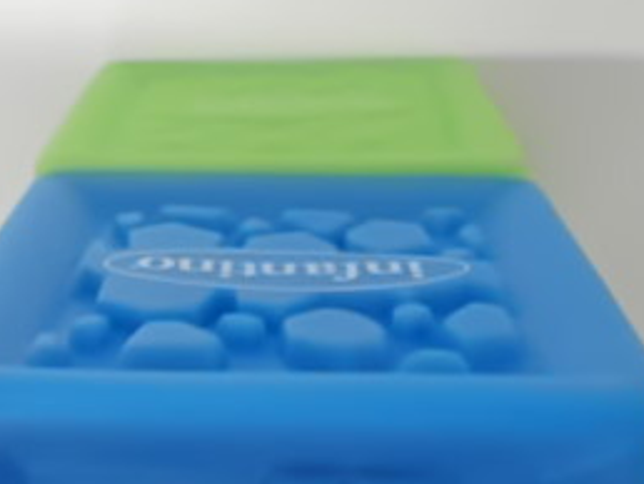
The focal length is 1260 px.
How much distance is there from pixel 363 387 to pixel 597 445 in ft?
0.054

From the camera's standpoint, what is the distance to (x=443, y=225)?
12.7 cm

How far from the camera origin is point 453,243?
12.4 centimetres

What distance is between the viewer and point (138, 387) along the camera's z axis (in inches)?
3.50

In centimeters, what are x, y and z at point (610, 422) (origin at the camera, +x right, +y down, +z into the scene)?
(2.0, 1.3, 8.9)

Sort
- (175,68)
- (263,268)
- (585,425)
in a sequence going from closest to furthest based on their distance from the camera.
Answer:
(585,425)
(263,268)
(175,68)

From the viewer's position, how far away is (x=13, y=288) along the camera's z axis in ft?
0.341

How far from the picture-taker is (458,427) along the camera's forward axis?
8.8cm

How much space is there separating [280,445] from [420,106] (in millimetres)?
80

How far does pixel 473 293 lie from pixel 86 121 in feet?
0.206

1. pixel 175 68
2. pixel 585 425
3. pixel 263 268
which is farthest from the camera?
pixel 175 68

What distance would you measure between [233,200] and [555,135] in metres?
0.074

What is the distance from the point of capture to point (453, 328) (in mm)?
99

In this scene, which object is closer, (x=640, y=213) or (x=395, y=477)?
(x=395, y=477)

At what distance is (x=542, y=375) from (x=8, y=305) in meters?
0.042

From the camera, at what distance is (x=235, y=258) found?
0.113 m

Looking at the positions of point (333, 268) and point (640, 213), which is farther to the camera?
point (640, 213)

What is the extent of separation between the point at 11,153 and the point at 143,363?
4.07 inches

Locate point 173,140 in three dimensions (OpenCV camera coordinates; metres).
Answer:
(-0.017, -0.012, 0.143)

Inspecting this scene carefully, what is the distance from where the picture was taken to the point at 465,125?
15.3 centimetres

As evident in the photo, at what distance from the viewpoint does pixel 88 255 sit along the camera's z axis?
4.43 inches

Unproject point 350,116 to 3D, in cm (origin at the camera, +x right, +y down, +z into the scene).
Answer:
(0.4, -1.6, 15.6)

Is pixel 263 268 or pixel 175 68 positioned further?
pixel 175 68
